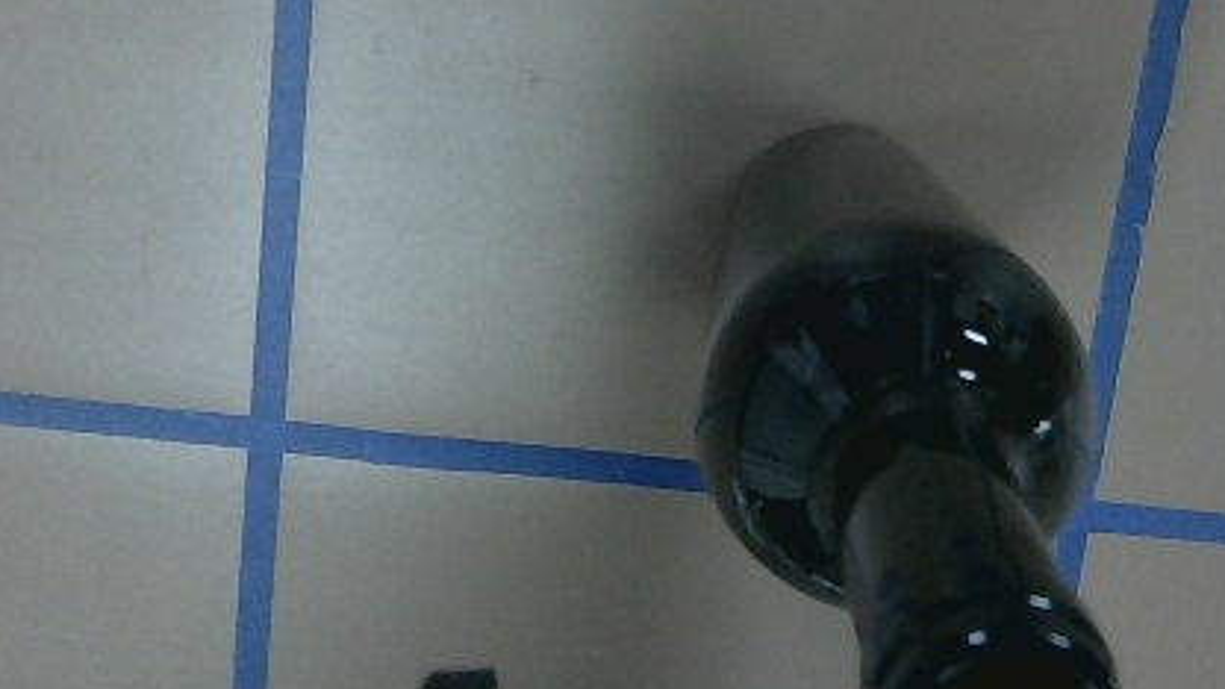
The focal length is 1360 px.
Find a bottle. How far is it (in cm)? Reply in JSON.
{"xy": [899, 437], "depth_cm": 21.2}
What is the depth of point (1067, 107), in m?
0.387
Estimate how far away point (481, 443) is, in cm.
39.9
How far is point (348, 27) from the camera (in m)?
0.374
